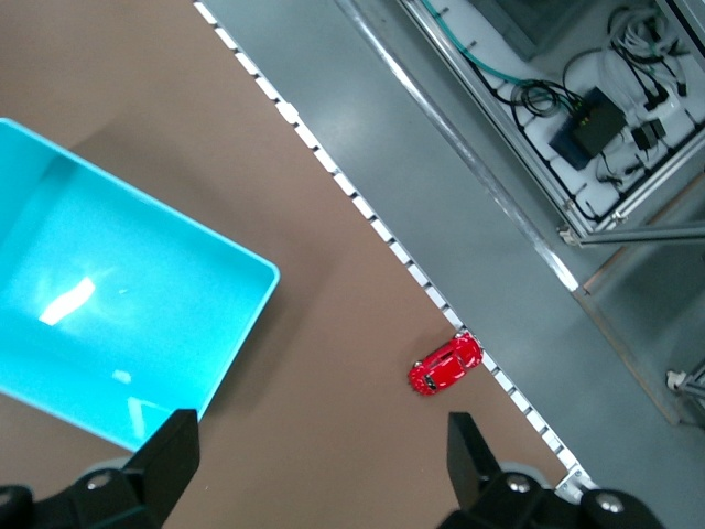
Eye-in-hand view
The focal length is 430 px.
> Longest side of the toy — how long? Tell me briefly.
close to 0.106 meters
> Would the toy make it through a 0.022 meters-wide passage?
No.
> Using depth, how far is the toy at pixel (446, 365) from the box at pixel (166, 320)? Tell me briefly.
About 0.364 meters.
